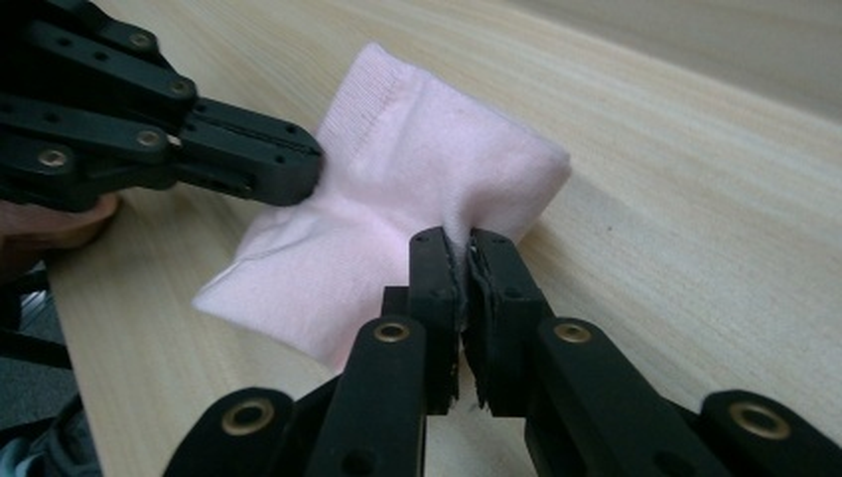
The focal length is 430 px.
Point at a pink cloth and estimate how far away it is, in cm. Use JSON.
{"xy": [433, 163], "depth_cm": 9.2}
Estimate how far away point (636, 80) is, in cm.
14.0
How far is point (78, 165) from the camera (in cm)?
11.4
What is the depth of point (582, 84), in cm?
14.6
